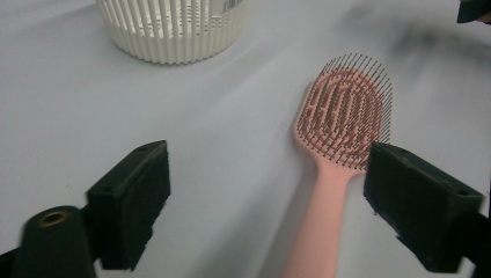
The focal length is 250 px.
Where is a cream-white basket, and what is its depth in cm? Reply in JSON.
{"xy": [199, 27], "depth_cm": 21.6}
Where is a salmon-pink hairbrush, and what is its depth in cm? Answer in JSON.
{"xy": [343, 118], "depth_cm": 21.7}
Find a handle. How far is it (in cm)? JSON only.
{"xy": [310, 262], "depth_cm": 13.1}
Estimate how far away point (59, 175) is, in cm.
16.9
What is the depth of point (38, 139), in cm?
18.1
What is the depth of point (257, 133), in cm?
21.2
